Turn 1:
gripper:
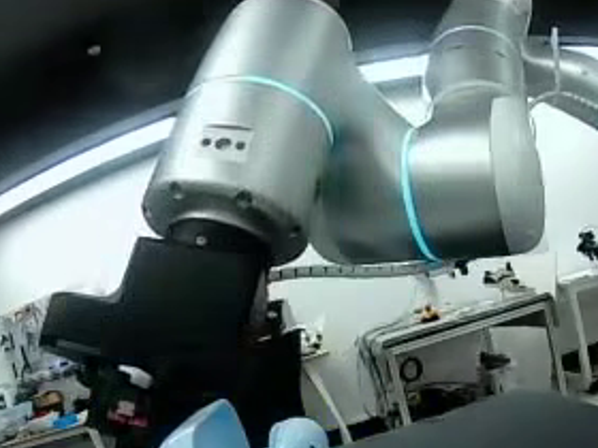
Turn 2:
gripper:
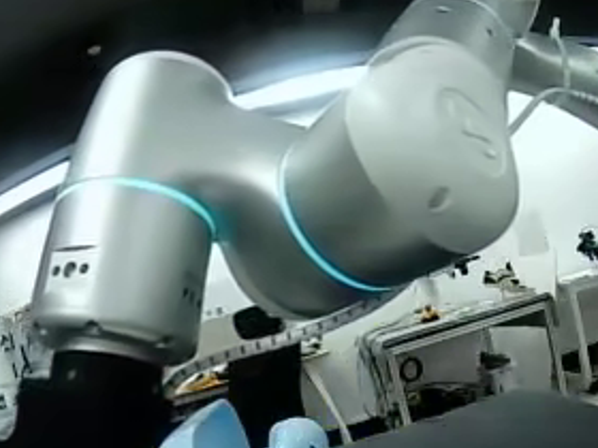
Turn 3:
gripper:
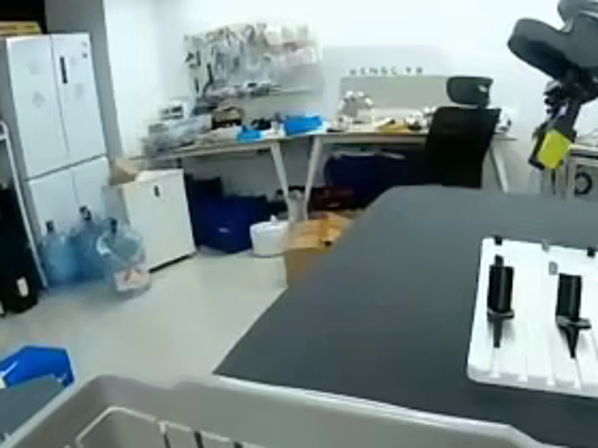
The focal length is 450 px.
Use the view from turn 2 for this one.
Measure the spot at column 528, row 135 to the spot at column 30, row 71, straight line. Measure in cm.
376.3 cm.
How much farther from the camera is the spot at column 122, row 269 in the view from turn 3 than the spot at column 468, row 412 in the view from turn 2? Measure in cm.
189.8 cm.
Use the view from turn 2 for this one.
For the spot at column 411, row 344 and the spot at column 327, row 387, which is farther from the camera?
The spot at column 327, row 387.
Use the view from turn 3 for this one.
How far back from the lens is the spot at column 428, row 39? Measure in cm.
304.1 cm.
